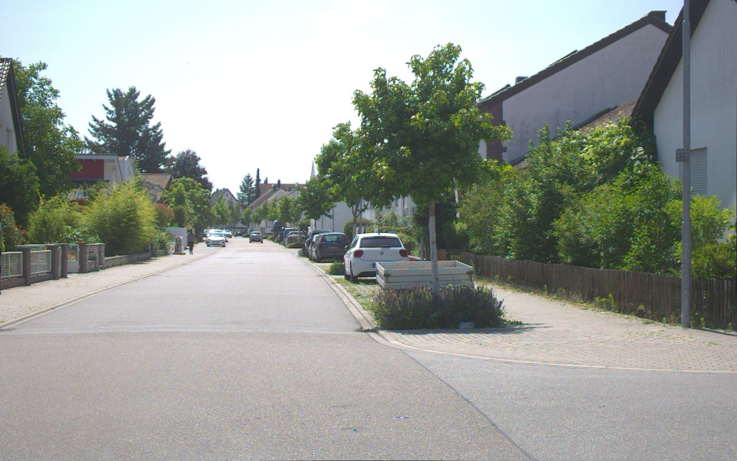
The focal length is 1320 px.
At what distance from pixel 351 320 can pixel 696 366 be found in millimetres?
9580

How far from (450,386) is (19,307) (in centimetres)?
1584

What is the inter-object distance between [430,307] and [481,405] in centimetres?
924

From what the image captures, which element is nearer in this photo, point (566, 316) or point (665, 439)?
point (665, 439)

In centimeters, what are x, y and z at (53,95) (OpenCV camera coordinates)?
(-1606, -666, 6749)

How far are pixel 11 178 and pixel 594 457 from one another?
38885mm

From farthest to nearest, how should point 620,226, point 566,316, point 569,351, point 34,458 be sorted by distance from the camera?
point 620,226
point 566,316
point 569,351
point 34,458

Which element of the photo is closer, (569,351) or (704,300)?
(569,351)

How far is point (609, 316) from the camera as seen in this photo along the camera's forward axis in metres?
23.7

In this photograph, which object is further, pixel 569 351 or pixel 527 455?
pixel 569 351

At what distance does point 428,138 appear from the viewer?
2152 centimetres

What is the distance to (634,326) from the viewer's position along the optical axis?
21260 mm

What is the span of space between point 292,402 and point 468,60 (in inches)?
450

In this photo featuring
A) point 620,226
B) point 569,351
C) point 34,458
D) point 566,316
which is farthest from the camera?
point 620,226

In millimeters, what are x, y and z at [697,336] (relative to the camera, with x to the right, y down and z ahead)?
(4817, 1599, 19099)

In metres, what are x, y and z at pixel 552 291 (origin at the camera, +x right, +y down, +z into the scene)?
(4.24, 1.48, 29.94)

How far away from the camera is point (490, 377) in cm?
1438

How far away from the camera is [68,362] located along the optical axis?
52.2ft

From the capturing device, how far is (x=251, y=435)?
9758 mm

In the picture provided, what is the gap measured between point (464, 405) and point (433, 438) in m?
1.74

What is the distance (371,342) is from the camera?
64.6ft

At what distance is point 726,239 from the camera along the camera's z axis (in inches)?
903

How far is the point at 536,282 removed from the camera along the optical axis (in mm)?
31744
